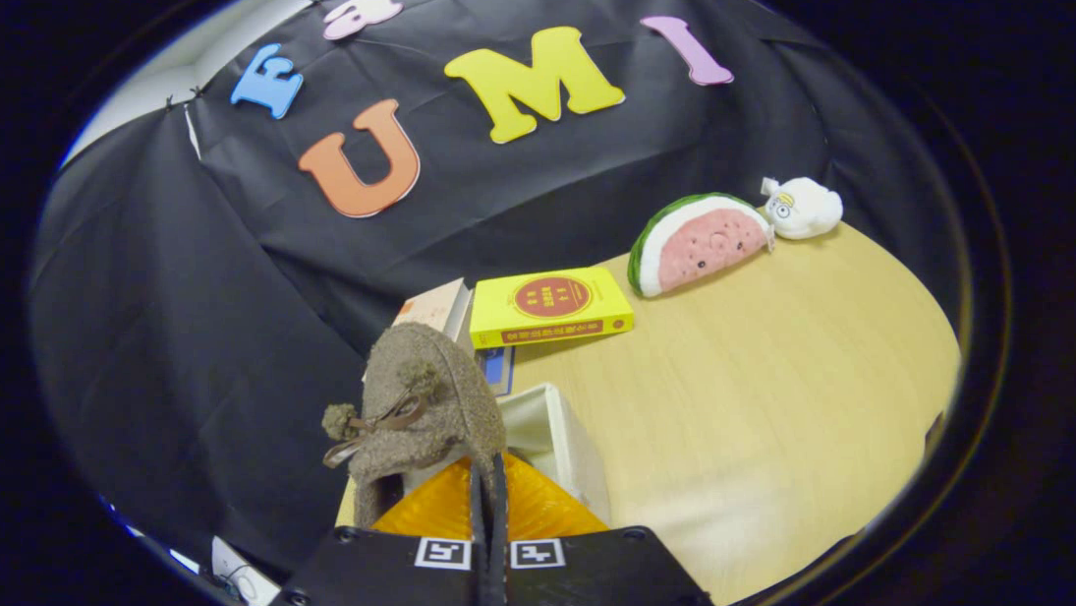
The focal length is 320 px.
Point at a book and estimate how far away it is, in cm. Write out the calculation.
Position in the image: (551, 306)
Opposite edges: (471, 315), (626, 297)
Span in the image = sqrt((626 - 471)**2 + (315 - 297)**2) = 156 px
Real span ~ 27.1 cm
Distance = focal length * real span / span in the image = 320 * 27.1 / 156 = 55.6 cm
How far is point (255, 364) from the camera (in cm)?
68.5
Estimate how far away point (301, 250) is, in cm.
80.1
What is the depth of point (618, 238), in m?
0.78
